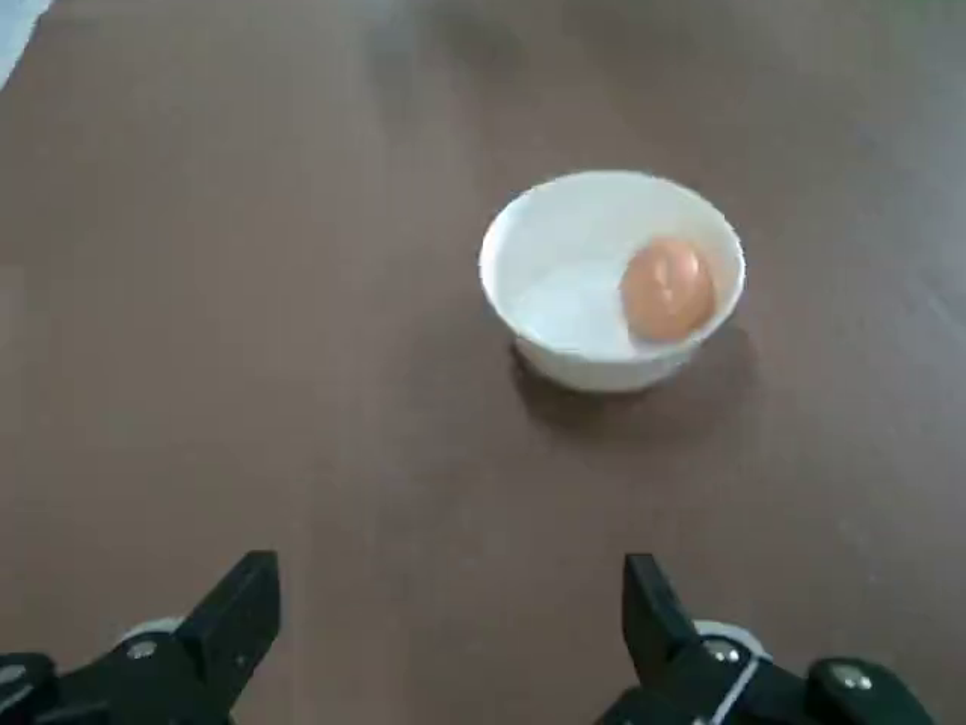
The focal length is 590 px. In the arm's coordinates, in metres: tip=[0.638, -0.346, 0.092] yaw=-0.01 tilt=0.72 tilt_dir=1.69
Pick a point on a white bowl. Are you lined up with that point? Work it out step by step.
White bowl: pixel (554, 256)
Where the gripper would land if it went straight down: (494, 624)
Offset right in the picture ≈ 0.033 m
Offset up in the picture ≈ 0.164 m
Picture right, in the arm's axes = (cos(yaw), sin(yaw)) = (cos(-0.01), sin(-0.01)) = (1.000, -0.010)
Picture up, in the arm's axes = (-sin(yaw), cos(yaw)) = (0.010, 1.000)
Move = offset right · picture right + offset up · picture up = 0.033 · (1.000, -0.010) + 0.164 · (0.010, 1.000) = (0.035, 0.164) m
New position = tip + move = (0.638, -0.346) + (0.035, 0.164) = (0.673, -0.182) m
Length of the move = √(0.035² + 0.164²) = 0.168 m
Lined up (within 0.02 m)? 0.168 ≥ 0.02, so no
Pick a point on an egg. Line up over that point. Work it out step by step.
Egg: pixel (666, 283)
Where the gripper would land if it went straight down: (494, 624)
Offset right in the picture ≈ 0.084 m
Offset up in the picture ≈ 0.141 m
Picture right, in the arm's axes = (cos(yaw), sin(yaw)) = (cos(-0.01), sin(-0.01)) = (1.000, -0.010)
Picture up, in the arm's axes = (-sin(yaw), cos(yaw)) = (0.010, 1.000)
Move = offset right · picture right + offset up · picture up = 0.084 · (1.000, -0.010) + 0.141 · (0.010, 1.000) = (0.085, 0.140) m
New position = tip + move = (0.638, -0.346) + (0.085, 0.140) = (0.723, -0.206) m
Length of the move = √(0.085² + 0.140²) = 0.164 m
Lined up already (within 0.02 m)? 0.164 ≥ 0.02, so no
